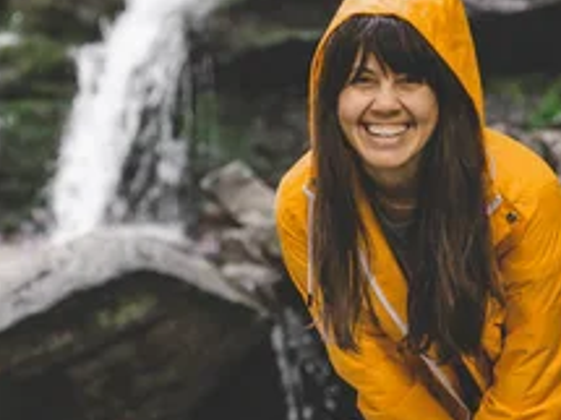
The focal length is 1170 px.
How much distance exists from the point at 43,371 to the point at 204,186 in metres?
4.49

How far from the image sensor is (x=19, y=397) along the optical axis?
5.84 meters

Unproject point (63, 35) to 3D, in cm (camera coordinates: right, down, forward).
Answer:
(-238, -193, 1263)

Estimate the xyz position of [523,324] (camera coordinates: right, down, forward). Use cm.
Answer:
(51, 24, 260)

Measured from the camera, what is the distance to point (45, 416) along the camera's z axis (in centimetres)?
591

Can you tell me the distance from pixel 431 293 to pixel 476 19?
9.13 metres

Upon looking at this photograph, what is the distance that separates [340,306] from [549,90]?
374 inches

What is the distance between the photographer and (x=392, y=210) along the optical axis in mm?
2722

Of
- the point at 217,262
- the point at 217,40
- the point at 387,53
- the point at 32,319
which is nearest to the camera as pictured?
the point at 387,53

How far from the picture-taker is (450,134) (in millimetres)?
2609

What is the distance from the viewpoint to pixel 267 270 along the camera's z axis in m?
7.82

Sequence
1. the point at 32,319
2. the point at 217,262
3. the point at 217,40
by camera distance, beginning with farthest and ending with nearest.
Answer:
the point at 217,40, the point at 217,262, the point at 32,319

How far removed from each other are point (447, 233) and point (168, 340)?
12.2 feet

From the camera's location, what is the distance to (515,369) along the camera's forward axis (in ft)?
8.53

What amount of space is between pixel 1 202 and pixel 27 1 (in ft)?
8.01

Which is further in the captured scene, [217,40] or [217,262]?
[217,40]

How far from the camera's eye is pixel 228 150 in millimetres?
11920

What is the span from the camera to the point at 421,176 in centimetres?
266

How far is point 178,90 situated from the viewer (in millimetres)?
11898

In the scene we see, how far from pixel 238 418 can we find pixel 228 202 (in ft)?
10.4

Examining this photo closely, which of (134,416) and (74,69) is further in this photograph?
(74,69)

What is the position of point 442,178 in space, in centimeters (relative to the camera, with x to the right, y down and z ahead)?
(35, -7, 261)

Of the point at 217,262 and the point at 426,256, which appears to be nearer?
the point at 426,256
